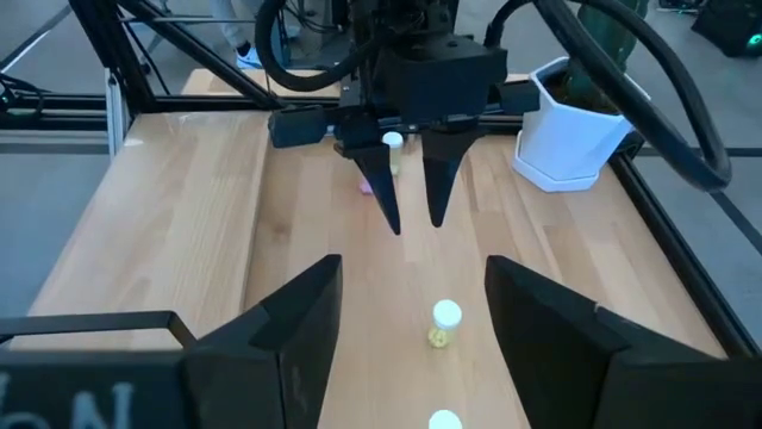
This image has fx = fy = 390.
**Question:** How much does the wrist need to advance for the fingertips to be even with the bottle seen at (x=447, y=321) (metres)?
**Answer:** 0.202m

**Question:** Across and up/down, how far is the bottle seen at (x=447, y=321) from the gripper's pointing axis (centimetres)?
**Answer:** right: 5.2cm and down: 16.5cm

